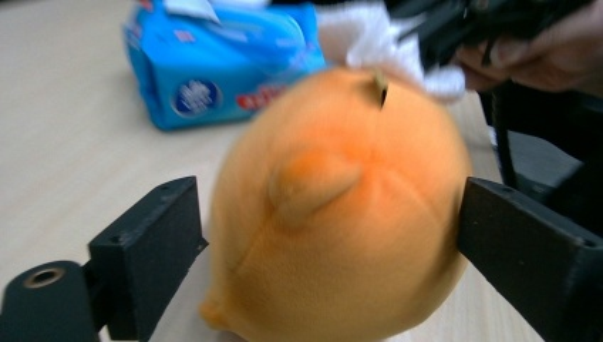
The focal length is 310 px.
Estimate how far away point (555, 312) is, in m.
0.061
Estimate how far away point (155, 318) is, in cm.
7.1
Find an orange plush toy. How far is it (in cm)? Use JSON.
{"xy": [334, 214], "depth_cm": 7.7}
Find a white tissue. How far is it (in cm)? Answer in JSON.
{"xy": [356, 36], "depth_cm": 13.0}
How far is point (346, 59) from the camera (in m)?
0.135
